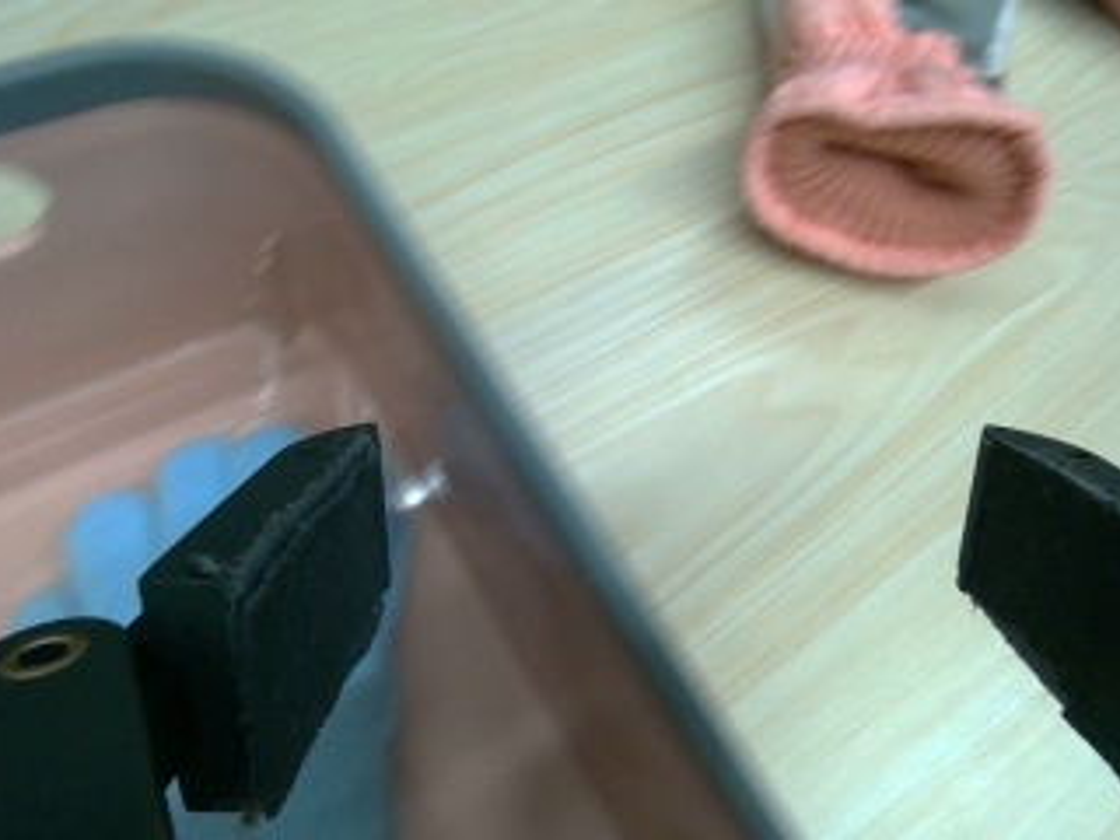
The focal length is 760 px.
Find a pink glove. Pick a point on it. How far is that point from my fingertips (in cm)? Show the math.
Where the fingertips would meet: pixel (674, 470), depth ≈ 11.4 cm
Pink glove: pixel (894, 162), depth ≈ 23.8 cm
Ahead = object depth − fingertip depth = 23.8 − 11.4 = 12.4 cm
Right of the fingertips ≈ 8.0 cm
Down from the fingertips ≈ -8.9 cm
Total distance = √(ahead² + right² + down²) = √(12.4² + 8.0² + (-8.9)²) = 17.2 cm
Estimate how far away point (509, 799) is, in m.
0.181
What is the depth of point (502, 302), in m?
0.239
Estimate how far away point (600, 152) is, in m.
0.271
